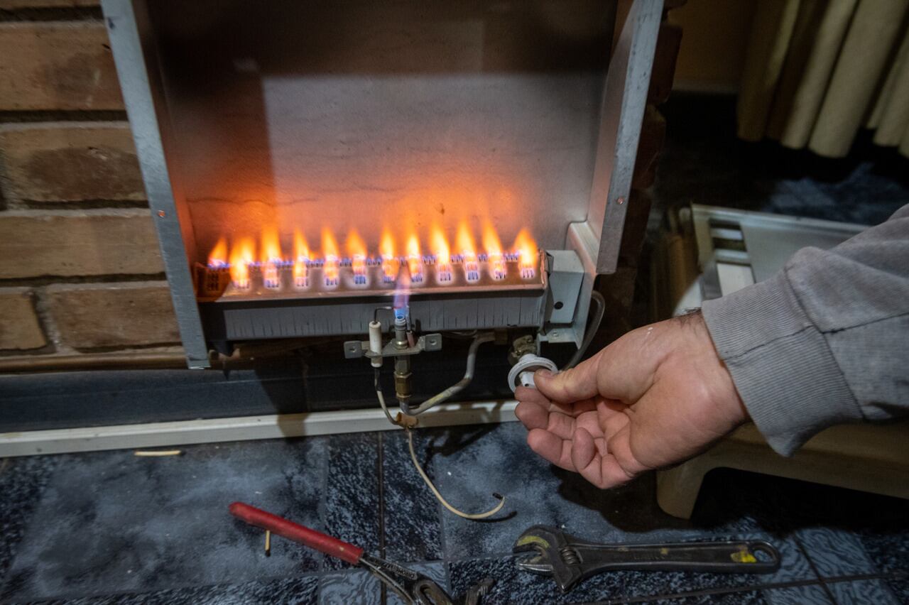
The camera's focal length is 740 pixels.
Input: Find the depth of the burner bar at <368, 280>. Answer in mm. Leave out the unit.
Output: 647
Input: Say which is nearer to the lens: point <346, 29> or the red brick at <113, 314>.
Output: point <346, 29>
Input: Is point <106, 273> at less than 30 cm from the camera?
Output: No
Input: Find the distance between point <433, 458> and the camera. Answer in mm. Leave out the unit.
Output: 787
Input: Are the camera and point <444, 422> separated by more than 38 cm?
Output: Yes
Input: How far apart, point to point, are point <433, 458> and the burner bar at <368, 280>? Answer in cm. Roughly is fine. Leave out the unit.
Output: 24
